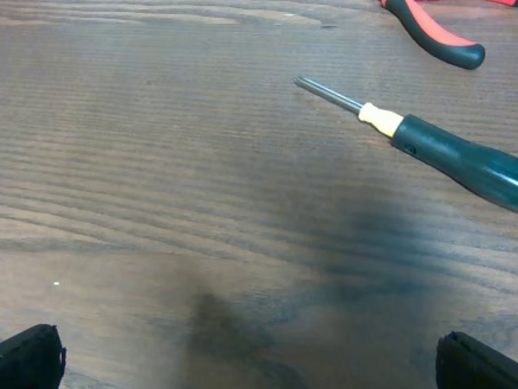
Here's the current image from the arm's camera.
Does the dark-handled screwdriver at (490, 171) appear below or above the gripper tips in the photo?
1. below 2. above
2.
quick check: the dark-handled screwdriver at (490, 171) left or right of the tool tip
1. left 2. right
2.
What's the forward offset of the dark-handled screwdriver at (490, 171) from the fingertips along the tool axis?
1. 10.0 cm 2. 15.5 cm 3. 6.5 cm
1.
